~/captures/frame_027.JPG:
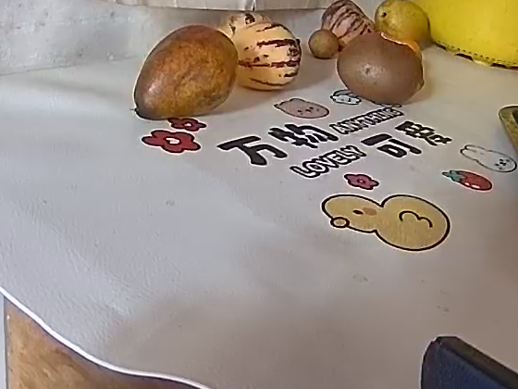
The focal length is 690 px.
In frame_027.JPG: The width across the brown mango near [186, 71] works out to 0.058 m.
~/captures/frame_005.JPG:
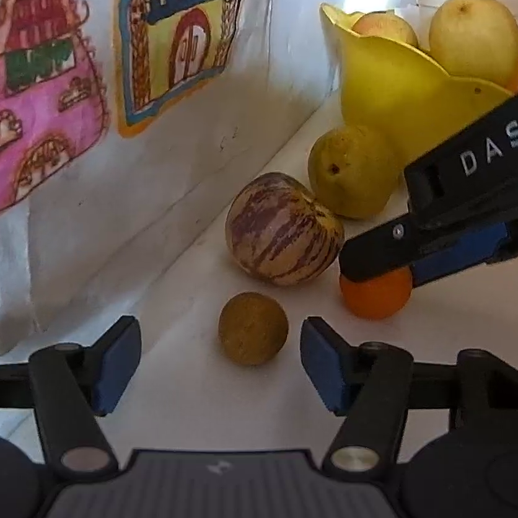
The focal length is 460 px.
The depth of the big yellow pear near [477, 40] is 0.196 m.
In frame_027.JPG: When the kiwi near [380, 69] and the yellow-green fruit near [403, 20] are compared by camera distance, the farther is the yellow-green fruit.
